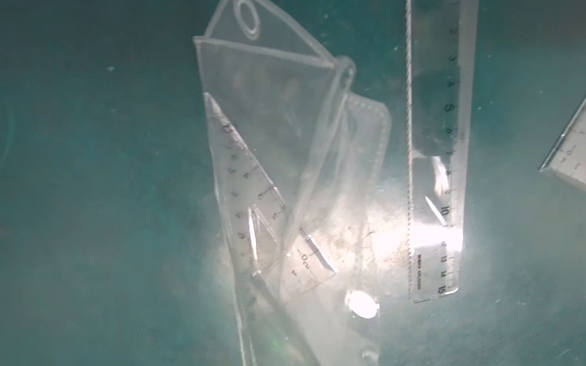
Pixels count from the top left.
Q1. Who is nearer to the camera, the spot at pixel (57, 280) or the spot at pixel (459, 337)?
A1. The spot at pixel (57, 280).

Q2. What depth would a depth sensor at the camera report for the spot at pixel (442, 185)? In millimetres, please. No need to be exact. Say it as you would aloud.
A2. One hundred sixty-one millimetres.

Q3. quick q: the spot at pixel (329, 238) farther from cam than the spot at pixel (403, 50)? Return a boolean.
A3. True

Q4. The spot at pixel (178, 182) is how far from the camera? In millimetres, please. No need to be exact. Say it as you would aloud.
A4. One hundred fifty millimetres.

Q5. How far off is the spot at pixel (70, 300) from whoever took this picture? In millimetres, please. No need to be exact. Say it as you would aloud.
A5. One hundred sixty-six millimetres.

